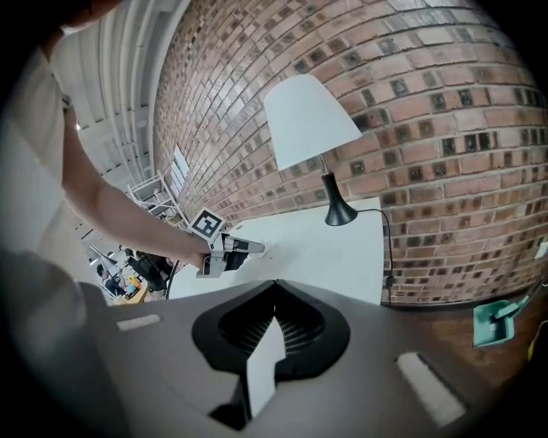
Question: is point [190, 176] closer than 63 inches to the camera
Return a boolean.
Answer: True

Question: Range to point [302, 328]? Tell me briefly.
Answer: That's 2.7 inches.

Question: is point [354, 201] nearer to camera compared to point [363, 121]
Return a boolean.
Answer: False

Question: Estimate depth: point [288, 241]. Tell me briefly.
Answer: Maybe 15.3 inches.

Question: Between point [333, 254] and point [354, 201], how far is it? Tell me briefly.
Answer: That's roughly 9.7 inches.

